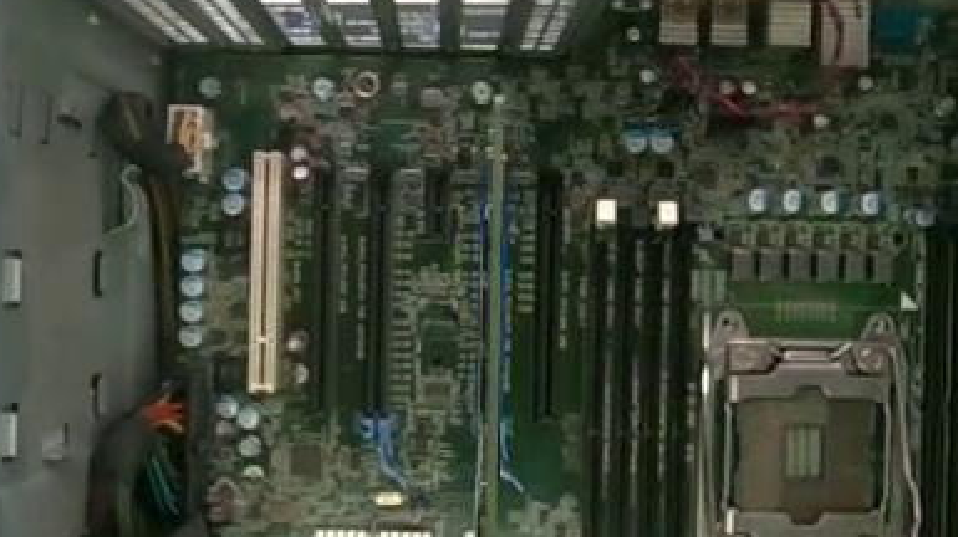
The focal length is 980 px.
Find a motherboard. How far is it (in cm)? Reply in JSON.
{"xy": [653, 329], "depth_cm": 36.0}
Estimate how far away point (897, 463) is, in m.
0.359
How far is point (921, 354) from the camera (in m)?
0.361
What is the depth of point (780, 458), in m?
0.359
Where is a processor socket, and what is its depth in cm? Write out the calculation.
Location: (807, 481)
Endpoints: (702, 451), (909, 451)
Apparent span = 909 - 702 = 207 px
Physical span ≈ 7.6 cm
Distance = focal length × physical span / apparent span = 980 × 7.6 / 207 = 36.0 cm
